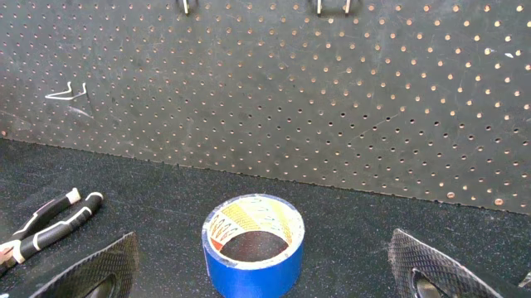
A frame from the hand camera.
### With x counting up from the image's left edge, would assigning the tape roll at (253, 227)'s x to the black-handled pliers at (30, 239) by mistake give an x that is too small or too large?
Too large

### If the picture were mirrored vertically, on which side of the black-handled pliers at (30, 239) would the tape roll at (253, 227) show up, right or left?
Right

